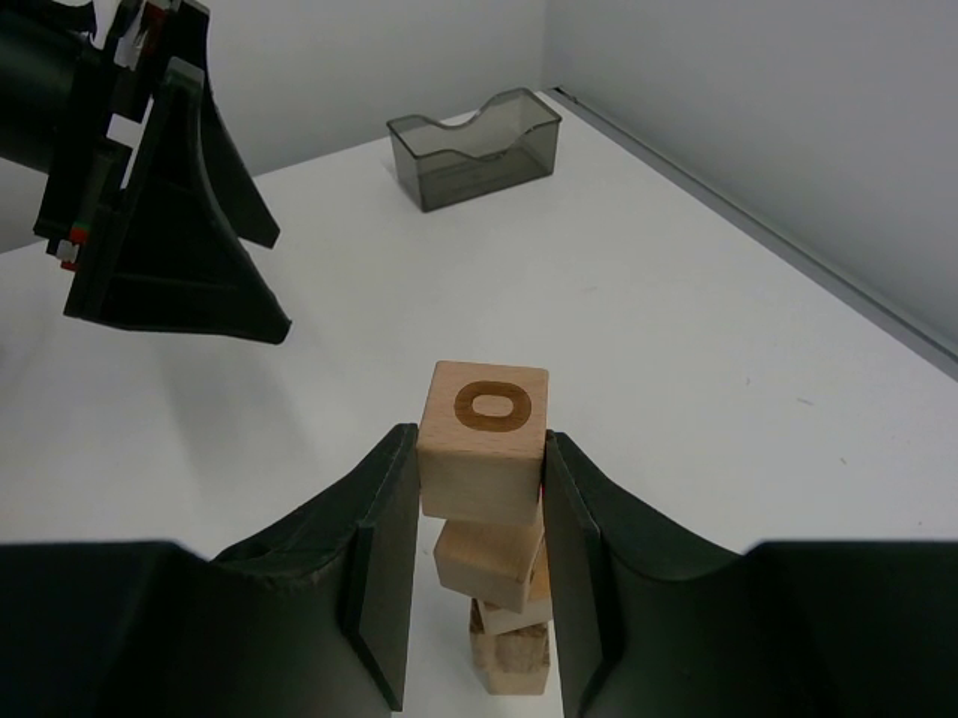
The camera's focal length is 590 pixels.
the wood block seen at column 481, row 448 width estimate	1.1 inches
size winner the wood block seen at column 481, row 448 or the dark grey translucent bin	The dark grey translucent bin
sensor-to-dark grey translucent bin distance	21.9 inches
true distance the dark grey translucent bin seen at column 446, row 163 to the wood block seen at column 481, row 448	18.7 inches
